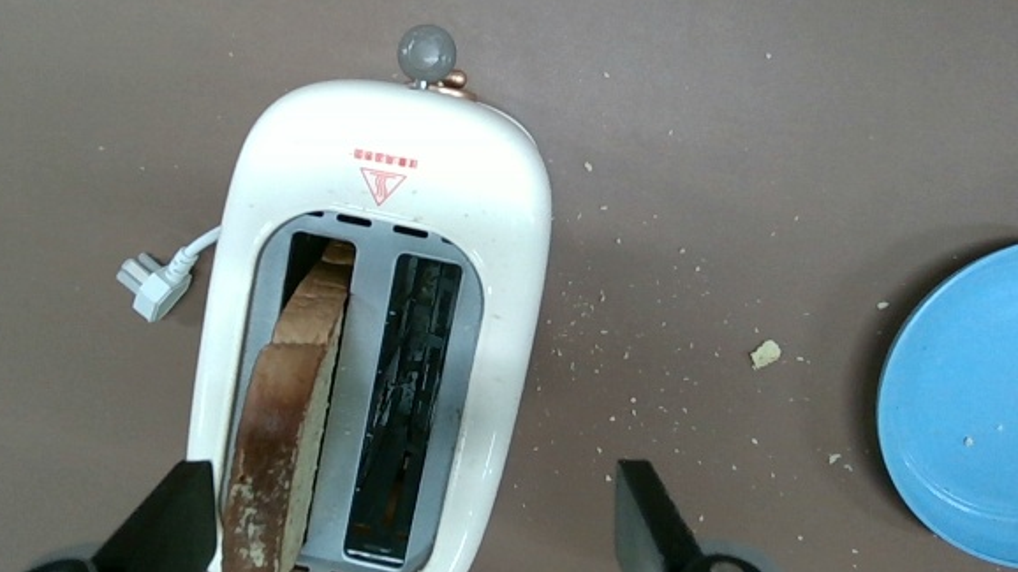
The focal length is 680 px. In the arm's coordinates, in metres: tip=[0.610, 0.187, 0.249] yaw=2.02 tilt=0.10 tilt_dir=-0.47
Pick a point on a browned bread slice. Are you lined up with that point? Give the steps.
Browned bread slice: pixel (284, 435)
Spot straight below the gripper: (453, 340)
Offset right in the picture: about -0.047 m
Offset up in the picture: about -0.010 m
Picture right, in the arm's axes = (cos(yaw), sin(yaw)) = (cos(2.02), sin(2.02)) = (-0.434, 0.901)
Picture up, in the arm's axes = (-sin(yaw), cos(yaw)) = (-0.901, -0.434)
Move = offset right * picture right + offset up * picture up = -0.047 * (-0.434, 0.901) + (-0.010) * (-0.901, -0.434) = (0.029, -0.038) m
Target = tip + move = (0.610, 0.187) + (0.029, -0.038) = (0.639, 0.149) m
Length of the move = sqrt(0.029^2 + (-0.038)^2) = 0.048 m
Lined up (within 0.02 m)? 0.048 >= 0.02, so no
